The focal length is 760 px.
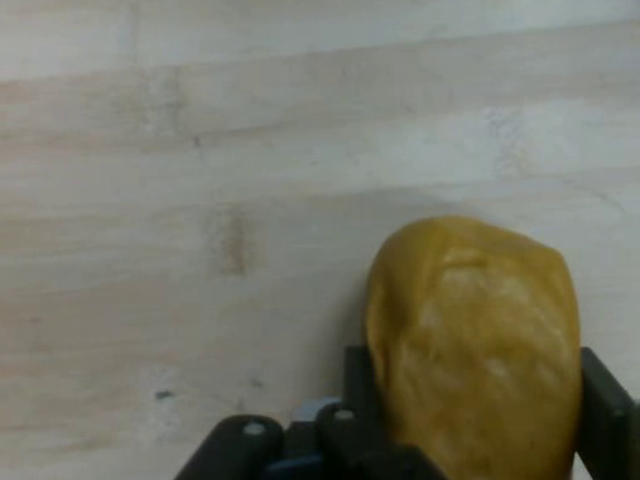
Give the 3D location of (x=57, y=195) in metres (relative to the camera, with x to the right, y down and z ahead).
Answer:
(-0.074, -0.013, 0.221)

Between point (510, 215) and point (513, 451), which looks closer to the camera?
point (513, 451)

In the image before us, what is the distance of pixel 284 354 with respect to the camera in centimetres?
20.8

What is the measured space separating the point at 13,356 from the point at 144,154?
0.07 meters

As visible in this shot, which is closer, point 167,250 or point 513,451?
point 513,451

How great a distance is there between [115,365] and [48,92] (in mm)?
82

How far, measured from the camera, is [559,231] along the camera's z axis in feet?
0.69

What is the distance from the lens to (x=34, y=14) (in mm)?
233

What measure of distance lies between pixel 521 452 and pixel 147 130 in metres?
0.14

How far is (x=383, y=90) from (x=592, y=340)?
0.297 feet

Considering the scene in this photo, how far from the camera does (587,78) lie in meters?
0.22

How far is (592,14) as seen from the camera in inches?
8.67

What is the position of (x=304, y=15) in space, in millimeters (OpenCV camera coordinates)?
(-4, -66, 226)

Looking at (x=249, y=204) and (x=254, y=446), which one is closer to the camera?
(x=254, y=446)

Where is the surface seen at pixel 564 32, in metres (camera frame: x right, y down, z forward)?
(0.070, -0.060, 0.220)

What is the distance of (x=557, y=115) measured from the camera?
0.21 meters

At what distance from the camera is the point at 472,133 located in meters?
0.22

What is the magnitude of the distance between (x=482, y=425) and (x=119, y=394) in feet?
0.35

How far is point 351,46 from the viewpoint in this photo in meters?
0.22

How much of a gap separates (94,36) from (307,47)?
0.207 feet

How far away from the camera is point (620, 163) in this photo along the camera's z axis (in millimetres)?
212
